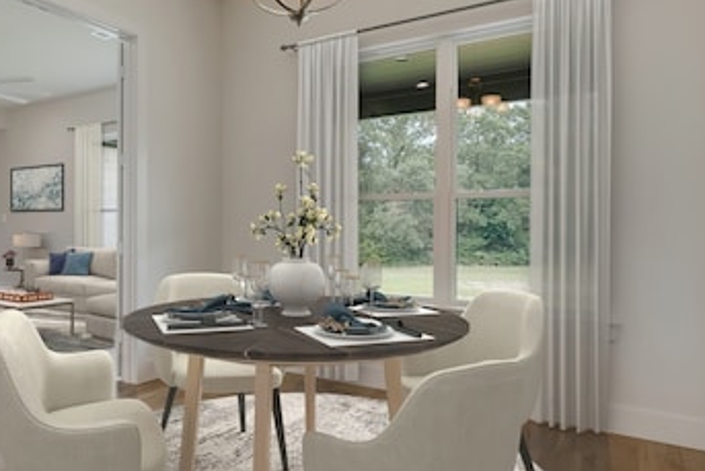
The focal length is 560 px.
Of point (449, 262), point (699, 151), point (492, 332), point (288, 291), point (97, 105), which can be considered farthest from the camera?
point (97, 105)

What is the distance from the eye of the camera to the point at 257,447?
1.60 meters

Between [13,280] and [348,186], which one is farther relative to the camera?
[13,280]

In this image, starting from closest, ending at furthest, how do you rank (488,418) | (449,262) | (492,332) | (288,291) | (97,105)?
(488,418), (288,291), (492,332), (449,262), (97,105)

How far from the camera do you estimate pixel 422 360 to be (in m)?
2.58

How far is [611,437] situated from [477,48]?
2.34 m

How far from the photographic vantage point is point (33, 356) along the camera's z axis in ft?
5.37

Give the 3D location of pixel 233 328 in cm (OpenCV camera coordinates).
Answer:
(-38, 29, 173)

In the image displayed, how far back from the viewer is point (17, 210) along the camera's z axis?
7.85m

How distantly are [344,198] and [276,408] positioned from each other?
5.52 ft

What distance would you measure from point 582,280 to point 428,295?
3.04ft

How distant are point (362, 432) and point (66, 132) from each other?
6509 millimetres

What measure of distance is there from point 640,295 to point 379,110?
6.19 ft

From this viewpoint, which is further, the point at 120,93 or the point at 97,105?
the point at 97,105

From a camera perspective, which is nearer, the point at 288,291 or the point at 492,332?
the point at 288,291

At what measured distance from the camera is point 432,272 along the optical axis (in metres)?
3.87

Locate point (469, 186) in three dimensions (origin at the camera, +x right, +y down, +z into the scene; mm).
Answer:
(691, -313, 3761)

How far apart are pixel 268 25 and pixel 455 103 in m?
1.59

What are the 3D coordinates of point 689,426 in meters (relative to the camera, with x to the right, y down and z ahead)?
(1.62, 0.95, 3.23)

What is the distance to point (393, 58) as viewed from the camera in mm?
3992

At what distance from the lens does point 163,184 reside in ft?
12.8

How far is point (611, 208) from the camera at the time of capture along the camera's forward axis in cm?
331

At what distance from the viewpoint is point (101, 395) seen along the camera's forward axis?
1.93 metres
